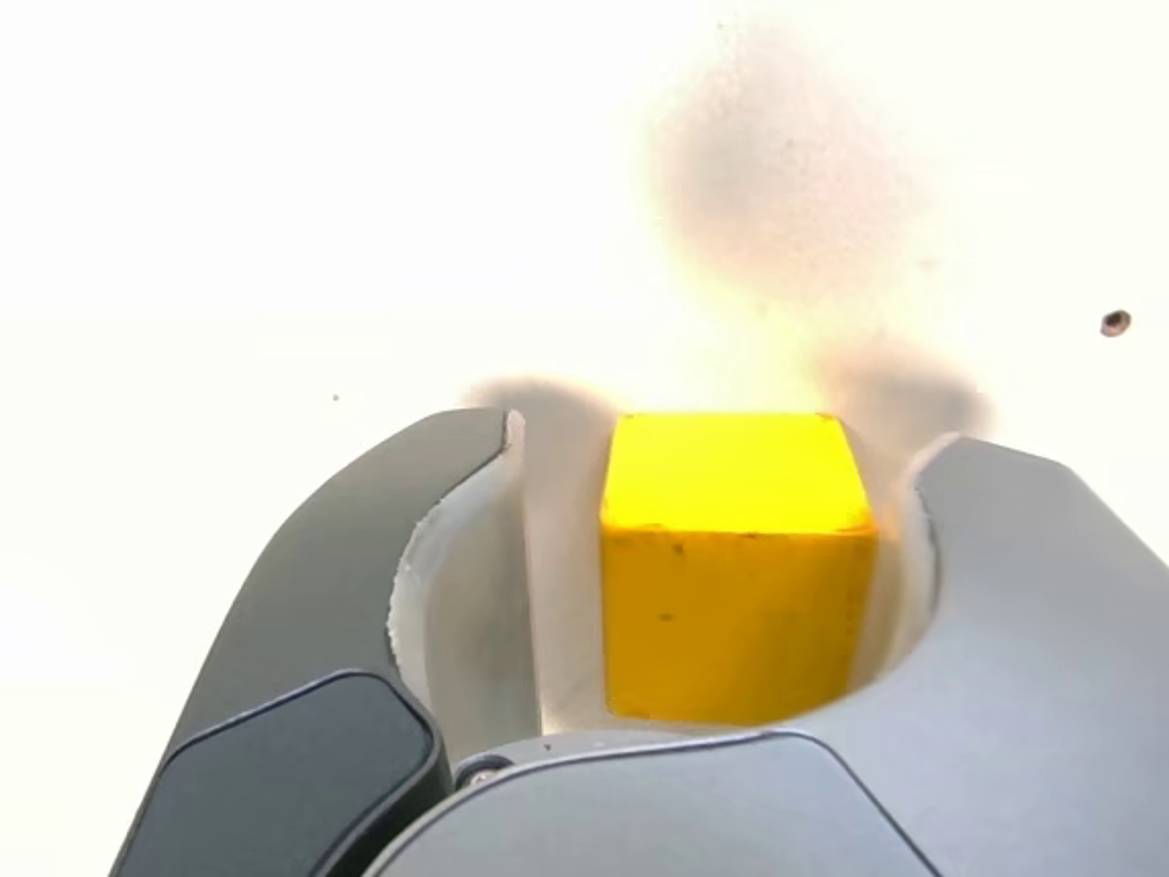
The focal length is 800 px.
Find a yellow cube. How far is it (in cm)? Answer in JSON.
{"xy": [738, 532], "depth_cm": 11.3}
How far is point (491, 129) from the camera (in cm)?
13.0
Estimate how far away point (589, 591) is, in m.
0.170
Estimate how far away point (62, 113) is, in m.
0.141
